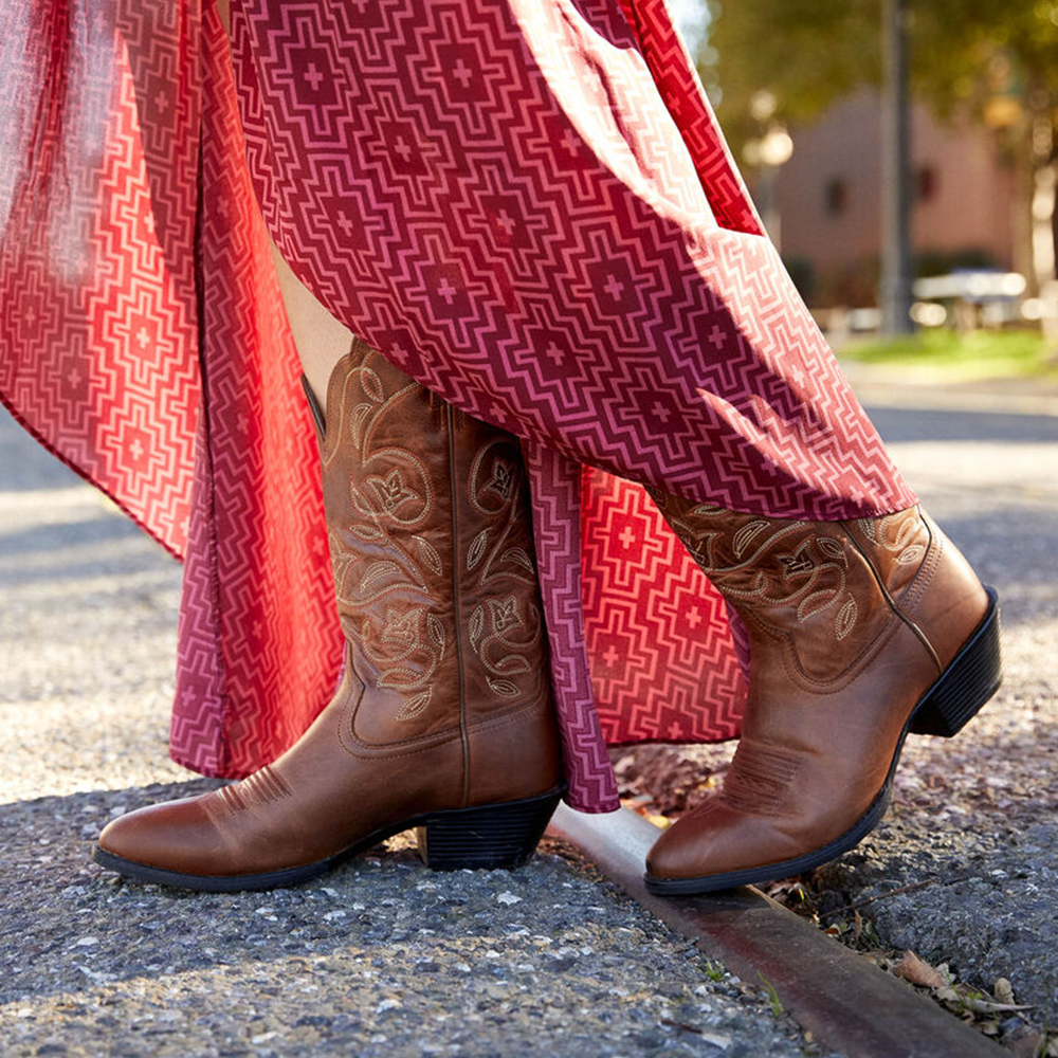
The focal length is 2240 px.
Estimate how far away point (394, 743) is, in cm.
139.8
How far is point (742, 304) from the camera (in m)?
1.321
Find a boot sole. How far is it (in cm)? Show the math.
Position in the image: (432, 835)
Endpoints: (98, 863), (546, 825)
Apparent size = sqrt((546 - 98)**2 + (863 - 825)**2) = 450 px
Actual size ~ 28.5 cm
Depth = focal length * actual size / apparent size = 2240 * 28.5 / 450 = 141.9 cm
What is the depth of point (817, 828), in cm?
136.5
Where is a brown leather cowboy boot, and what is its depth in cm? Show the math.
Position in the image: (403, 666)
Endpoints: (310, 877), (484, 424)
Apparent size = sqrt((484 - 310)**2 + (877 - 424)**2) = 485 px
Actual size ~ 30.3 cm
Depth = focal length * actual size / apparent size = 2240 * 30.3 / 485 = 139.9 cm
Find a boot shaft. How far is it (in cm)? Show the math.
Position in the image: (427, 555)
Endpoints: (358, 340), (466, 727)
Apparent size = sqrt((466 - 358)**2 + (727 - 340)**2) = 402 px
Actual size ~ 25.1 cm
Depth = focal length * actual size / apparent size = 2240 * 25.1 / 402 = 139.9 cm
